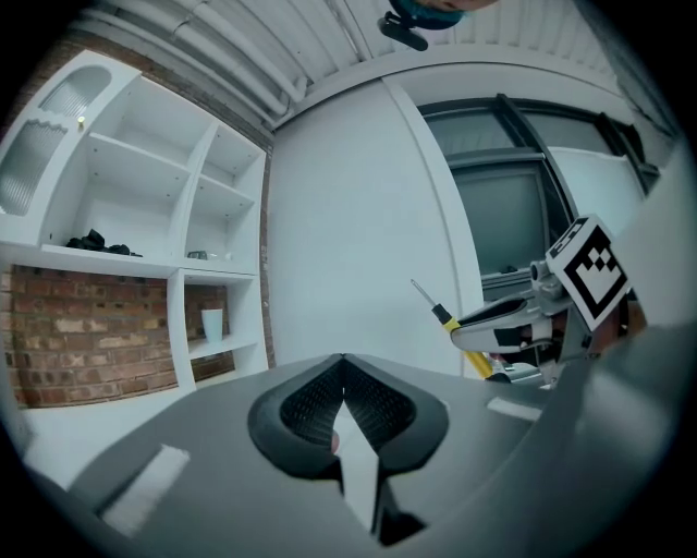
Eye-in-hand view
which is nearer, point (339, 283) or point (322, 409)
point (322, 409)
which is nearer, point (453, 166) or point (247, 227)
point (247, 227)
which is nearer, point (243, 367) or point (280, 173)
point (243, 367)
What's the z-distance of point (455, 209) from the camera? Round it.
approximately 62 centimetres
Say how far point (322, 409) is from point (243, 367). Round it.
approximately 78 centimetres
